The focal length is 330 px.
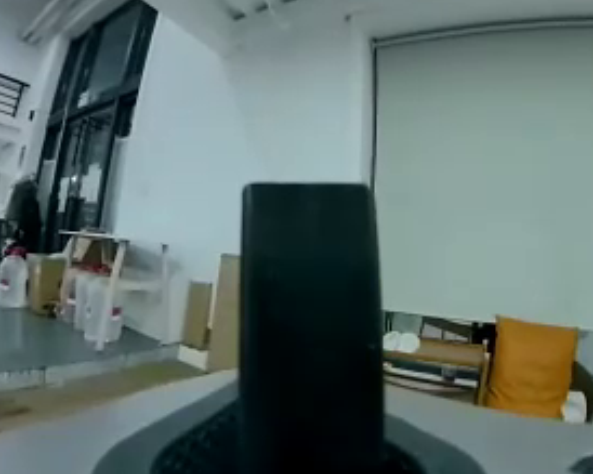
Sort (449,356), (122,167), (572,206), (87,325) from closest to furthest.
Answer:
(449,356) < (572,206) < (87,325) < (122,167)

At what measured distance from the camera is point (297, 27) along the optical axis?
2198mm

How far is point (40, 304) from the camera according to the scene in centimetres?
235.9

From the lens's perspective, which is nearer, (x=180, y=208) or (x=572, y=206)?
(x=572, y=206)

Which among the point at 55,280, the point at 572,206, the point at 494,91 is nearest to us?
the point at 572,206

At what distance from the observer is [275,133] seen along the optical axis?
2248 millimetres

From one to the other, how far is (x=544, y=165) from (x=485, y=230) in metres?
0.519

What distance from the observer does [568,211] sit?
5.110 feet

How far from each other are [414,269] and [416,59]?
1.437m

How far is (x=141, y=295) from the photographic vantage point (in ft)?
7.976

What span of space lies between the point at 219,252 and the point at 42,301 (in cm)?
169.2

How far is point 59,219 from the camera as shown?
13.954ft

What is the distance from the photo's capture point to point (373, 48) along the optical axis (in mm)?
2159

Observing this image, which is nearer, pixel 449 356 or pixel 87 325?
pixel 449 356

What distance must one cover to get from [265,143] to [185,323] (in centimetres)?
146.9

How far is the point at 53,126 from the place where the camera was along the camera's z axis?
179.41 inches

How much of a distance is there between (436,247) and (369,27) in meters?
1.609

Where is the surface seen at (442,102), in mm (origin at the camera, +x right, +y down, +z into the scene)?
(959, -858, 1934)

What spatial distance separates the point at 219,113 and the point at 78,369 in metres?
2.099

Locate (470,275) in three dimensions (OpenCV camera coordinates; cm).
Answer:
(100.5, 23.5, 178.6)

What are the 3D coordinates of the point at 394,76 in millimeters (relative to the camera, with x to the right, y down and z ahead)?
(701, -1113, 2094)

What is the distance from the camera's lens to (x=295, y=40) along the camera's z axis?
7.348ft

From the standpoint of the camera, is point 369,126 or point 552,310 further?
point 369,126
